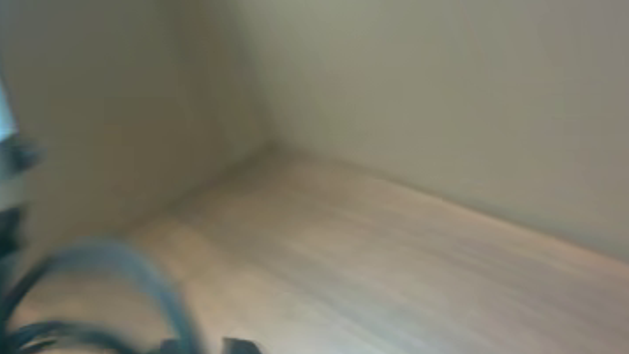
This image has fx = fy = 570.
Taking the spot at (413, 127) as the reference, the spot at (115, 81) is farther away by 6 inches.
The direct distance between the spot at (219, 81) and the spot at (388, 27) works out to 17 inches.
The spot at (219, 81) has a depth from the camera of 43 inches.
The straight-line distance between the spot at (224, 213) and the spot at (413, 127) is 14 inches.
